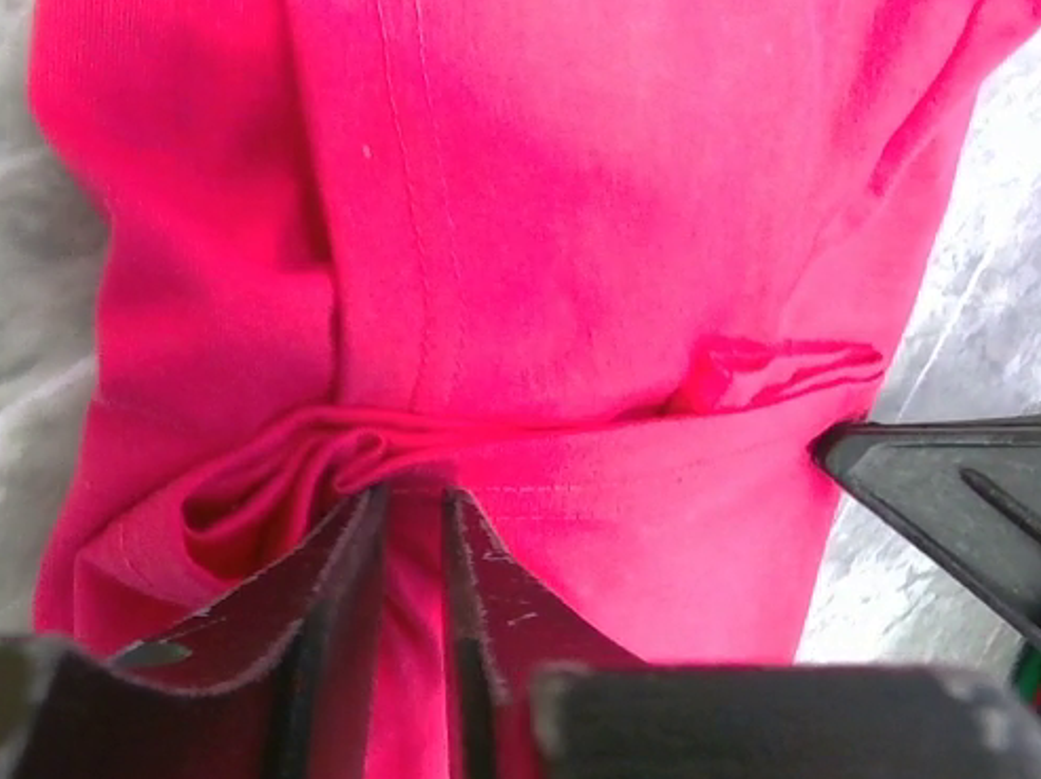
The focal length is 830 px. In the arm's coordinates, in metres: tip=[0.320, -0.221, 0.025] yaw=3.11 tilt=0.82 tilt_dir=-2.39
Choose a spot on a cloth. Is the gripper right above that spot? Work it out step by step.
Cloth: at (537, 201)
Where the gripper would land: (409, 504)
Offset right in the picture ≈ 0.023 m
Offset up in the picture ≈ 0.053 m
Picture right, in the arm's axes = (cos(yaw), sin(yaw)) = (cos(3.11), sin(3.11)) = (-1.000, 0.032)
Picture up, in the arm's axes = (-sin(yaw), cos(yaw)) = (-0.032, -1.000)
Move = offset right * picture right + offset up * picture up = 0.023 * (-1.000, 0.032) + 0.053 * (-0.032, -1.000) = (-0.025, -0.052) m
New position = tip + move = (0.320, -0.221) + (-0.025, -0.052) = (0.295, -0.273) m
Length of the move = sqrt((-0.025)^2 + (-0.052)^2) = 0.058 m
Lined up (within 0.02 m)? 0.058 >= 0.02, so no
